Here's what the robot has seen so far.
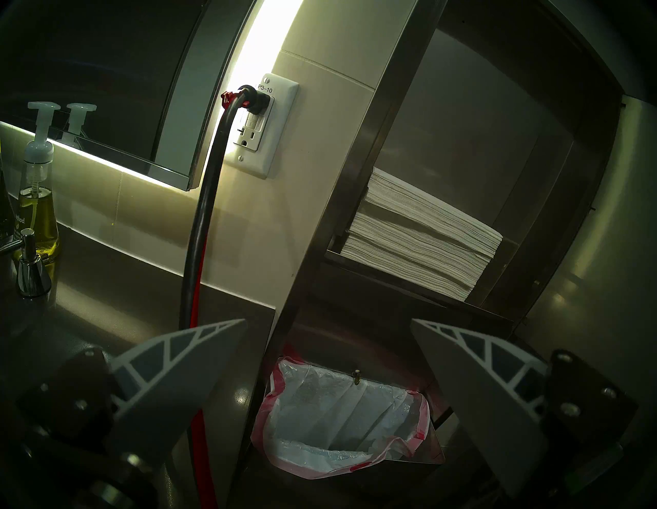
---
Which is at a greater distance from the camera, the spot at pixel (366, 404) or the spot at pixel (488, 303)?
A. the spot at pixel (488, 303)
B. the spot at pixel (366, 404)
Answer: B
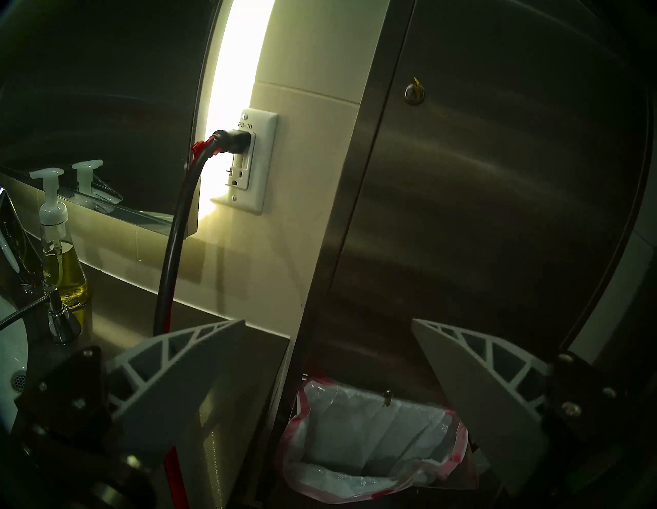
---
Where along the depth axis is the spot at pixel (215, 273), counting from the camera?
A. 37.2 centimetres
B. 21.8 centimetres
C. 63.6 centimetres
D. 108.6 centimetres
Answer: A
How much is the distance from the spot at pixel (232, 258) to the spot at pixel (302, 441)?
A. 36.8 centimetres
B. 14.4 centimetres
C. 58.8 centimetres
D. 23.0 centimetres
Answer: A
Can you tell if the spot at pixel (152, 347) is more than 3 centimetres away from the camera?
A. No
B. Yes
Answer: B
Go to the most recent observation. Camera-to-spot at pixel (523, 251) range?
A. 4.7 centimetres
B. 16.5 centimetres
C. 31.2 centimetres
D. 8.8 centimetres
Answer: C
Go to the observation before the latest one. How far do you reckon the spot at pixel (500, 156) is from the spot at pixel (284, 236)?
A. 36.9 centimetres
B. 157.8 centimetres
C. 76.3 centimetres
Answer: A
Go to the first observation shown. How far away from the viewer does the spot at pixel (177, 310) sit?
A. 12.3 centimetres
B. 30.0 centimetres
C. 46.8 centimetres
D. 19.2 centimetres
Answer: B
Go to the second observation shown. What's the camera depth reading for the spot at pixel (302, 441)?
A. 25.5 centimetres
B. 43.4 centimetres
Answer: B
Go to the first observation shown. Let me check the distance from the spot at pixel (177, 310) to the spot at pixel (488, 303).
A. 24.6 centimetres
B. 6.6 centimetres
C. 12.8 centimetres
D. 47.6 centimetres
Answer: D
